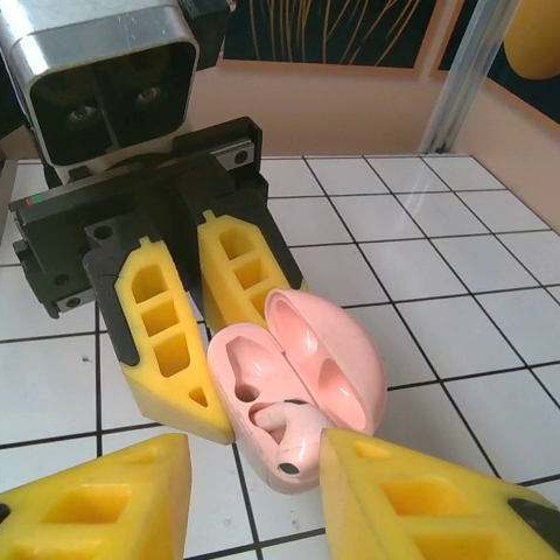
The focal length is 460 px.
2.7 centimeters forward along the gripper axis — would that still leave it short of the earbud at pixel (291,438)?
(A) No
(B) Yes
A
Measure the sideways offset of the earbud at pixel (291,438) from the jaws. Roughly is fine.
Right 1 centimeter.
